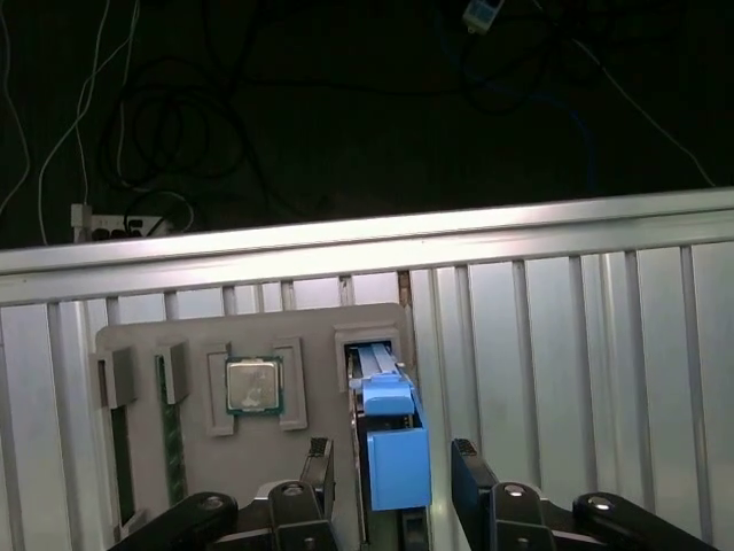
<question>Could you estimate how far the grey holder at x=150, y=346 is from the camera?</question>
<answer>29.6 cm</answer>
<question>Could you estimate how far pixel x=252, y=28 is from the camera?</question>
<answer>110.8 cm</answer>
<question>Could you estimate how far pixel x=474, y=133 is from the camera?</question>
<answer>113.7 cm</answer>
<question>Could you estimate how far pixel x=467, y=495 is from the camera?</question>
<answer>12.9 cm</answer>
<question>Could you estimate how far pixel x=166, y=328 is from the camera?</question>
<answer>29.7 cm</answer>
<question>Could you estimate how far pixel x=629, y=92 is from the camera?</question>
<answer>114.7 cm</answer>
